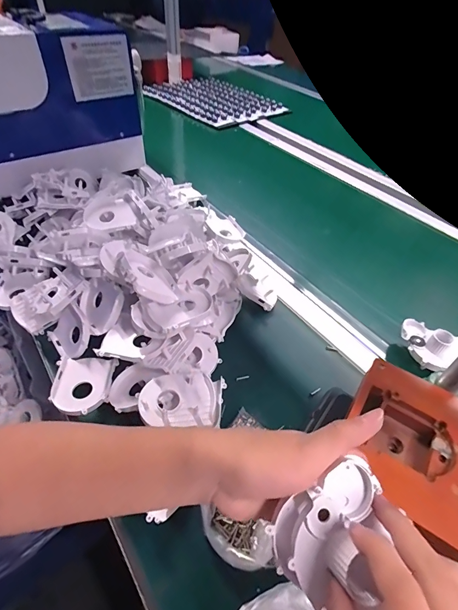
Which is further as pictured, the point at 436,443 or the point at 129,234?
the point at 129,234

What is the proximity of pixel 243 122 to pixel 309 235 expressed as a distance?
1.802 ft

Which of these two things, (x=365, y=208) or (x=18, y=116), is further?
(x=365, y=208)

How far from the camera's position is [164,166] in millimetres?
1454

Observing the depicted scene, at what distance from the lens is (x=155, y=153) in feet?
4.553

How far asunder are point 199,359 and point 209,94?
3.513 feet

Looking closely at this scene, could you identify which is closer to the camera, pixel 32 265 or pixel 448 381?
pixel 448 381

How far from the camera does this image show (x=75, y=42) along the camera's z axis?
56.5 centimetres

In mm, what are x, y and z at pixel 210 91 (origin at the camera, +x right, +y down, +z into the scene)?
(-64, -748, 1184)

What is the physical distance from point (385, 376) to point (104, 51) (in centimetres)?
68.7

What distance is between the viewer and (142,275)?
0.413 metres

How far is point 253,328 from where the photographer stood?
531mm

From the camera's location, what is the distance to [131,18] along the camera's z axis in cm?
191.1

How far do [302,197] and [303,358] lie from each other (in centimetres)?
93.7

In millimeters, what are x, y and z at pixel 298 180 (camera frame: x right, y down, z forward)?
(260, -467, 1269)

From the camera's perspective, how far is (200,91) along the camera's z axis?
1.170 m

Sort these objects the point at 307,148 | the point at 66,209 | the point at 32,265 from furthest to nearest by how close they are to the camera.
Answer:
1. the point at 307,148
2. the point at 66,209
3. the point at 32,265

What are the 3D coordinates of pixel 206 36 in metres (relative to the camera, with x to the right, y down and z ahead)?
(-0.100, -1.209, 1.527)

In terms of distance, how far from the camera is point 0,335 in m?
0.735

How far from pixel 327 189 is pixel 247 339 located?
38.47 inches

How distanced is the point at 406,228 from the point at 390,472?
116.5 cm

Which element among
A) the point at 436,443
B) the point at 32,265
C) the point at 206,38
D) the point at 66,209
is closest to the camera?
the point at 436,443

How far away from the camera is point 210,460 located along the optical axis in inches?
8.08
